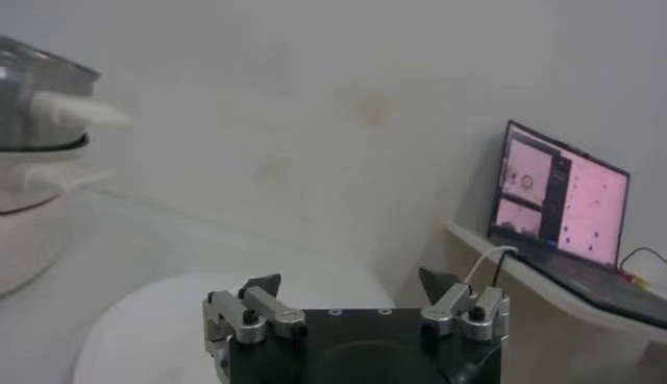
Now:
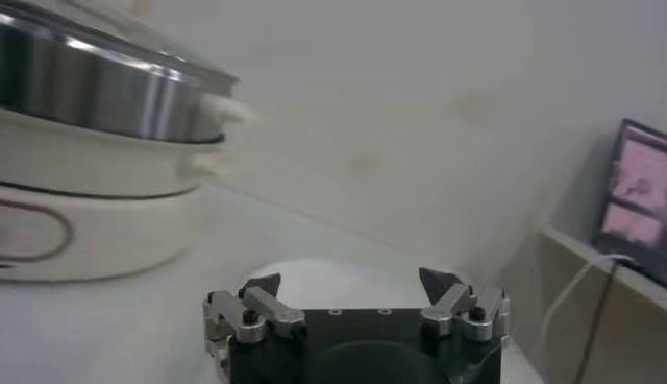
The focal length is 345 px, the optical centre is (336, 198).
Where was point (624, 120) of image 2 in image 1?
[509, 122]
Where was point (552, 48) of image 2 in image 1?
[446, 55]
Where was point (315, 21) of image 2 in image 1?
[210, 18]
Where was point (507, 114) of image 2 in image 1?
[408, 116]
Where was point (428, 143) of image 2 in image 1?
[336, 146]
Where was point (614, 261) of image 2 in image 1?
[502, 252]
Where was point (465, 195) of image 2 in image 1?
[374, 196]
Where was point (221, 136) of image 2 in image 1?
[82, 139]
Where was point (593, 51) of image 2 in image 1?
[481, 59]
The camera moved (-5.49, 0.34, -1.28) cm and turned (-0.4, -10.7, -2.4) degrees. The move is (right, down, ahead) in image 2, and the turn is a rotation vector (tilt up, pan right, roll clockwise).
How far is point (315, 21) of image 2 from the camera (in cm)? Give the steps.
Same point in image 1: (210, 18)
Lens distortion: small
Without the rotation = (210, 18) rotated by (0.4, 10.7, 2.4) degrees = (286, 20)
Disparity in x = 286 - 315 = -29 px
Pixels from centre = 286 - 336 = -50 px
Depth = (focal length × move right - pixels from centre × move ahead) / disparity = (345 × (-5.49) - (-50) × (-1.28)) / (-29) = (-1894.05 - 64) / (-29) = -1958.05 / (-29) = 67.5 cm
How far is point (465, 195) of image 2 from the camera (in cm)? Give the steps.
Same point in image 1: (374, 196)
Lens distortion: small
Without the rotation = (374, 196) rotated by (0.4, 10.7, 2.4) degrees = (441, 197)
Disparity in x = 441 - 465 = -24 px
Pixels from centre = 441 - 336 = 105 px
Depth = (focal length × move right - pixels from centre × move ahead) / disparity = (345 × (-5.49) - 105 × (-1.28)) / (-24) = (-1894.05 - (-134.4)) / (-24) = -1759.65 / (-24) = 73.3 cm
